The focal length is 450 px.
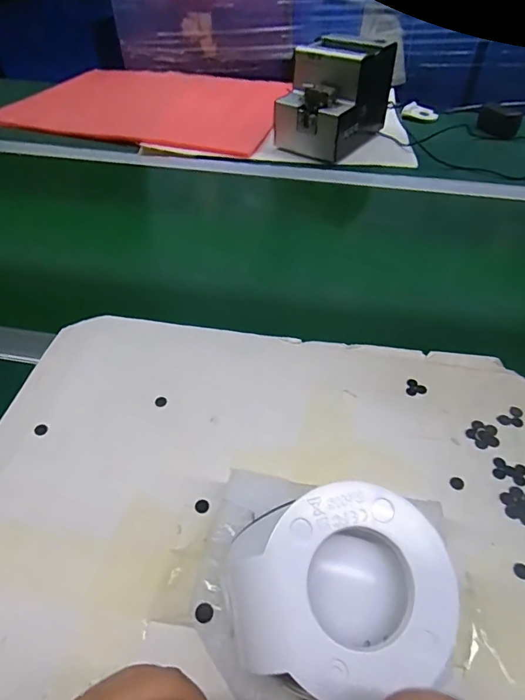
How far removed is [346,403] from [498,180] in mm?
569

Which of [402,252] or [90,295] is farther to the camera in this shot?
[402,252]

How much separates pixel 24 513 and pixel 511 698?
1.116 ft

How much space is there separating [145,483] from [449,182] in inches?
27.02

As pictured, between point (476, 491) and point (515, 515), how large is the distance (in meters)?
0.03

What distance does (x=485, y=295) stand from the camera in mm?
1129

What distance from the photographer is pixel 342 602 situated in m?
0.20

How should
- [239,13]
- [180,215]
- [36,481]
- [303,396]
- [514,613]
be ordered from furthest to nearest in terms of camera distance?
[180,215] > [239,13] > [303,396] > [36,481] > [514,613]

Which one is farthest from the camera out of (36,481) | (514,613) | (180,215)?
(180,215)

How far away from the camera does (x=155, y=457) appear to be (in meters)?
0.37

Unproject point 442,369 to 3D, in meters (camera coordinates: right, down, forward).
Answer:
(0.172, 0.019, 0.430)

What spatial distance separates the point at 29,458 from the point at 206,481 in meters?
0.15

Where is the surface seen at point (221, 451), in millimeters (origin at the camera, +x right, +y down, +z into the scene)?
(-34, 83, 368)

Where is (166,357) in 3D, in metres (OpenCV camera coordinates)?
(-0.093, 0.007, 0.437)

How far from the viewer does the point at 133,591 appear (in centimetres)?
29.9

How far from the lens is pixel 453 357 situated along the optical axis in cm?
43.5

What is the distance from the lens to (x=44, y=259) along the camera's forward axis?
91.8cm

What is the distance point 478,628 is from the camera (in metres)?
0.28

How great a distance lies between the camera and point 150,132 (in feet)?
3.12

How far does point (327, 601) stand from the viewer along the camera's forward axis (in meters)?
0.20

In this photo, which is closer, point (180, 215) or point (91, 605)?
point (91, 605)

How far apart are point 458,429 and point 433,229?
90.3 centimetres

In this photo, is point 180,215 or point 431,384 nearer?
point 431,384
